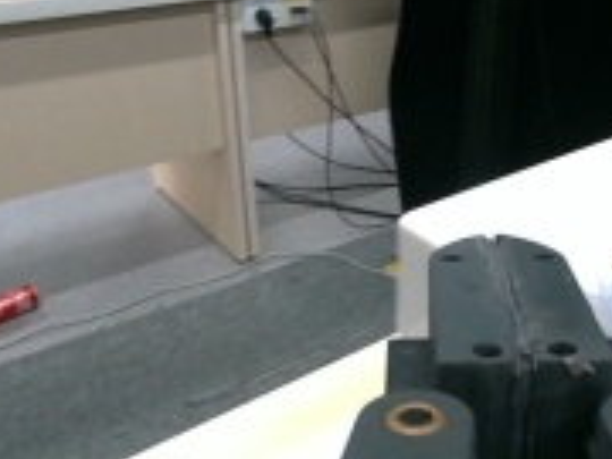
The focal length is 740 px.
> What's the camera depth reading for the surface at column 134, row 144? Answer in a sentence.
The picture puts the surface at column 134, row 144 at a depth of 1.67 m.
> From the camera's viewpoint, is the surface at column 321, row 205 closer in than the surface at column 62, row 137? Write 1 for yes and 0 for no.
0
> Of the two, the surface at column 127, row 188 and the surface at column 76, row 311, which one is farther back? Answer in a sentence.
Of the surface at column 127, row 188 and the surface at column 76, row 311, the more distant from the viewpoint is the surface at column 127, row 188.
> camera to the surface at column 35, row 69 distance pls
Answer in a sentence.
The camera's distance to the surface at column 35, row 69 comes out to 1.50 m.
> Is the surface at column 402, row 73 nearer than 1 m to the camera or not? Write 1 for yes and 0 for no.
0
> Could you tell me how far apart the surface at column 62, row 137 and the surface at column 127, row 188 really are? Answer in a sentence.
The distance of the surface at column 62, row 137 from the surface at column 127, row 188 is about 0.74 m.
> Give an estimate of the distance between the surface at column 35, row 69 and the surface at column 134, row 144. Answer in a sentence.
The distance separating the surface at column 35, row 69 and the surface at column 134, row 144 is roughly 0.25 m.
